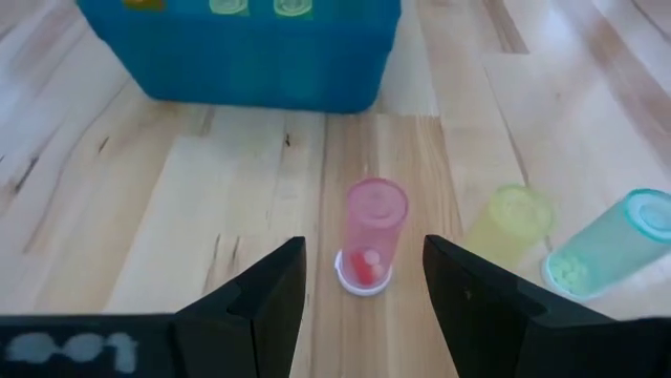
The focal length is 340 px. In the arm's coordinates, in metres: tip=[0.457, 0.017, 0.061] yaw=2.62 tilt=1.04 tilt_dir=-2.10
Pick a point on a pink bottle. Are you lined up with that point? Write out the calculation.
Pink bottle: at (369, 244)
Going straight down, the gripper lands at: (358, 319)
Gap right in the image ≈ 0.002 m
Gap up in the image ≈ 0.013 m
Image right, in the arm's axes = (cos(yaw), sin(yaw)) = (cos(2.62), sin(2.62)) = (-0.867, 0.498)
Image up, in the arm's axes = (-sin(yaw), cos(yaw)) = (-0.498, -0.867)
Move = gap right × image right + gap up × image up = 0.002 × (-0.867, 0.498) + 0.013 × (-0.498, -0.867) = (-0.008, -0.010) m
Goal = tip + move = (0.457, 0.017) + (-0.008, -0.010) = (0.449, 0.007) m
Distance to move = √((-0.008)² + (-0.010)²) = 0.013 m
Lined up (within 0.02 m)? 0.013 < 0.02, so yes
